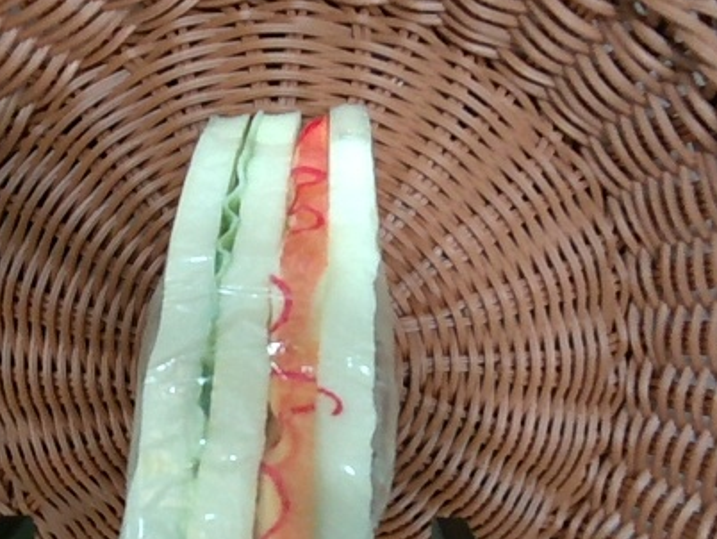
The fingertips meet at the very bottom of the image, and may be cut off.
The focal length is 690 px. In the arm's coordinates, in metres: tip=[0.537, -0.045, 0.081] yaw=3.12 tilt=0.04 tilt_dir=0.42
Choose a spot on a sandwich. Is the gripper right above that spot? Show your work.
Sandwich: at (259, 463)
Where the gripper would land: (238, 530)
Error right in the image ≈ 0.007 m
Error up in the image ≈ 0.026 m
Image right, in the arm's axes = (cos(yaw), sin(yaw)) = (cos(3.12), sin(3.12)) = (-1.000, 0.022)
Image up, in the arm's axes = (-sin(yaw), cos(yaw)) = (-0.022, -1.000)
Move = error right × image right + error up × image up = 0.007 × (-1.000, 0.022) + 0.026 × (-0.022, -1.000) = (-0.008, -0.026) m
Target = tip + move = (0.537, -0.045) + (-0.008, -0.026) = (0.529, -0.071) m
Length of the move = √((-0.008)² + (-0.026)²) = 0.027 m
Lined up (within 0.02 m)? 0.027 ≥ 0.02, so no
